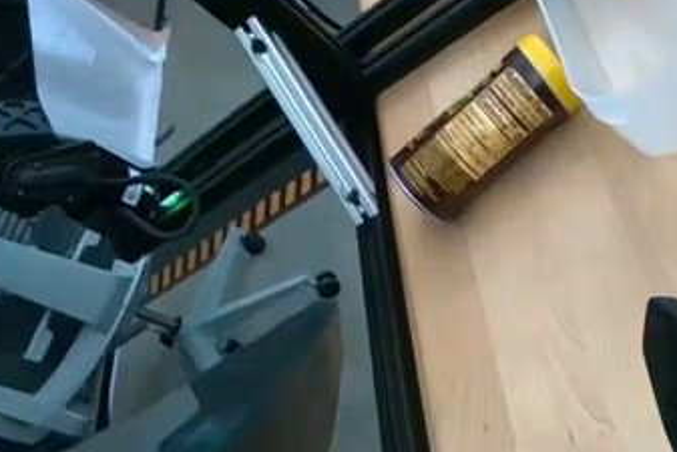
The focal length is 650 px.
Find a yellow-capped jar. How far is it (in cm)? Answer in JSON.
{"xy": [481, 129], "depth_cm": 35.0}
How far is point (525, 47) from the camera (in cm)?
34.4
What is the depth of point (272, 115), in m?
0.537
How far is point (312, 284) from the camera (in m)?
1.591
